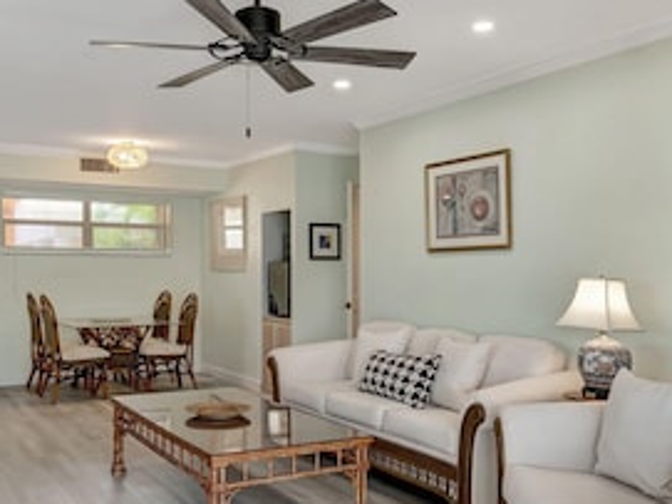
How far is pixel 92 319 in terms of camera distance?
26.1 ft

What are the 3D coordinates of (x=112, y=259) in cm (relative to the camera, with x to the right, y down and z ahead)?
(-261, 9, 852)

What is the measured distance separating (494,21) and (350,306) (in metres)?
4.00

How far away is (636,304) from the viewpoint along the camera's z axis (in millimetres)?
4150

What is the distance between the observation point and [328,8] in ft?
12.0

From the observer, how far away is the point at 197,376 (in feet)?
28.2

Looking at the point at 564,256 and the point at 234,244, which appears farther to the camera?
the point at 234,244

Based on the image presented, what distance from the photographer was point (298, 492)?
415 cm

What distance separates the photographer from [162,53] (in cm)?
425

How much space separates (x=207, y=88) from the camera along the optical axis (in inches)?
199

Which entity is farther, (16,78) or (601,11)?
(16,78)

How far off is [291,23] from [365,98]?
1.75 m

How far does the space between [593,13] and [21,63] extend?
3237 mm

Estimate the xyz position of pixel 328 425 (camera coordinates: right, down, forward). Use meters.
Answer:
(-0.05, 0.89, 3.78)

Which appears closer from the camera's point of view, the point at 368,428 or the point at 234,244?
the point at 368,428

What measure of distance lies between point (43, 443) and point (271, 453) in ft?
9.03

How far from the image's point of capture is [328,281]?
292 inches

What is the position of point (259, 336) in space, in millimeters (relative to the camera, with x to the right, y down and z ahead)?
(-832, 896, 7829)

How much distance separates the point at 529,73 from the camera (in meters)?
4.73

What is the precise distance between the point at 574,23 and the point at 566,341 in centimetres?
180

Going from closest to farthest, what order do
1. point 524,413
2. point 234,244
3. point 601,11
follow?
point 524,413, point 601,11, point 234,244

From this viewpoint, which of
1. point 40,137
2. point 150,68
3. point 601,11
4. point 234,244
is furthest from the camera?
point 234,244

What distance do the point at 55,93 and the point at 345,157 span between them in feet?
10.5
